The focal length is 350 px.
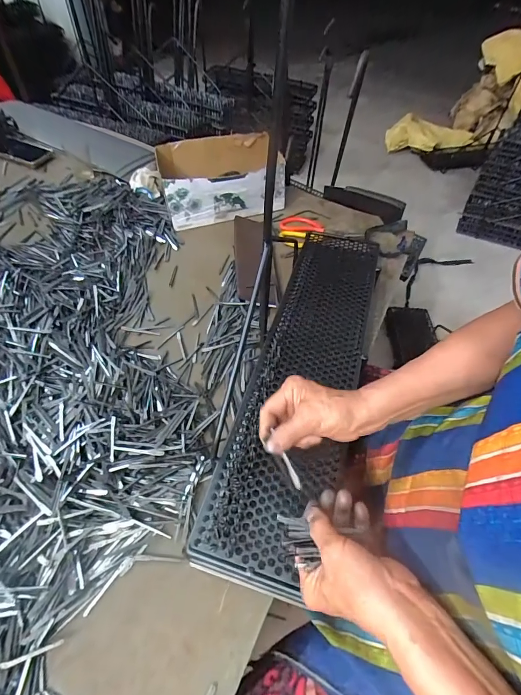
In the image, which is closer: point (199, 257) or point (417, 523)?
point (417, 523)

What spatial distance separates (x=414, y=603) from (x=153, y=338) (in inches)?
20.44

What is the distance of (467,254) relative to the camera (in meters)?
1.72

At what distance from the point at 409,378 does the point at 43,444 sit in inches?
18.31

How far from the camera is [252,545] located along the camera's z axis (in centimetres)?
36.9

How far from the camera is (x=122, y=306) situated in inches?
26.37

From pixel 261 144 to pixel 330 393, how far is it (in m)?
0.77

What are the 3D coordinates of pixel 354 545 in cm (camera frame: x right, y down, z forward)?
(7.9, 16.6, 29.7)

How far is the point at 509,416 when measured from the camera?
255 mm

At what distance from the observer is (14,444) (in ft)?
1.58

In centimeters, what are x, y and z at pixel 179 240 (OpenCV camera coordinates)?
(-18.7, -24.6, 81.7)

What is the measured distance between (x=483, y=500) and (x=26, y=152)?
4.441ft

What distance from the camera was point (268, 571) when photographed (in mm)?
355

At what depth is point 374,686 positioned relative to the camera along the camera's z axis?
33.8cm

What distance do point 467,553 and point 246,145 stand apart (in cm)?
93.3

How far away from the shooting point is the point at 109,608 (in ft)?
1.27

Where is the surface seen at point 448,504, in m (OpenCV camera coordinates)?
(0.160, 0.133, 0.301)

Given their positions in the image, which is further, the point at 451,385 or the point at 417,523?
the point at 451,385

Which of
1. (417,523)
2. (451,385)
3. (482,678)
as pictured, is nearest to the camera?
(482,678)

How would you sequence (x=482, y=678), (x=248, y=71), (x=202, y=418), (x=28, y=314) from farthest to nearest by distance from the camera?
(x=248, y=71), (x=28, y=314), (x=202, y=418), (x=482, y=678)

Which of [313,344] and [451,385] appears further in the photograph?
[313,344]

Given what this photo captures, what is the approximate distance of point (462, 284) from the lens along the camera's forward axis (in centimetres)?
135.7

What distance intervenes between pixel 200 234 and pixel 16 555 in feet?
2.22
